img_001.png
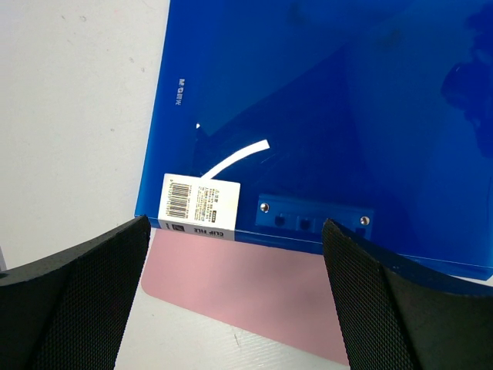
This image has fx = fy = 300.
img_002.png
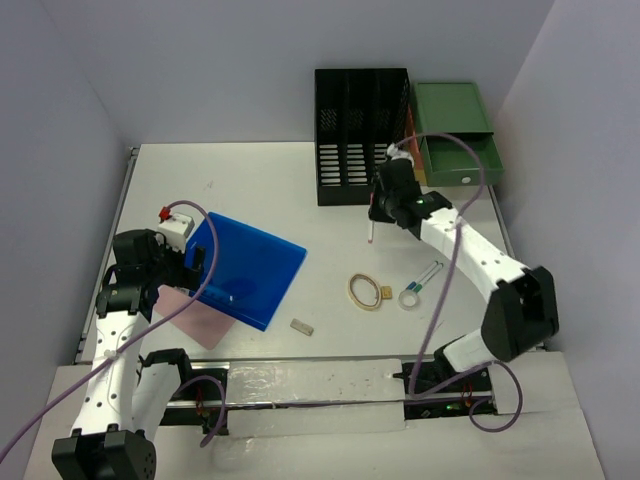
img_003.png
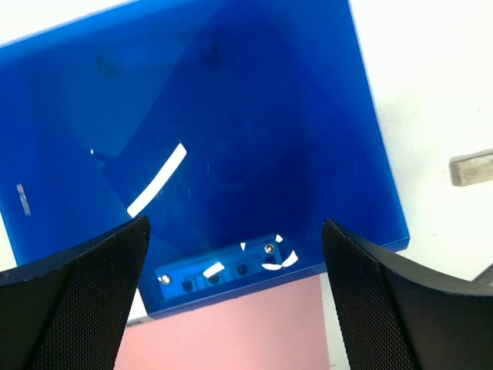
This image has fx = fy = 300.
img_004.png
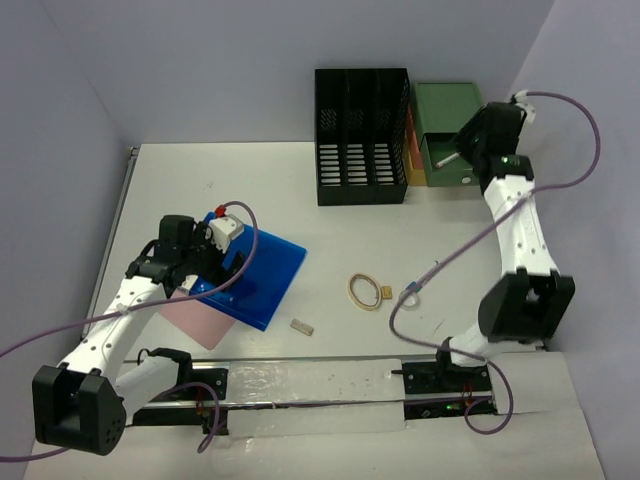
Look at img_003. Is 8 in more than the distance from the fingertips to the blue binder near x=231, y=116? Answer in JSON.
{"value": true}
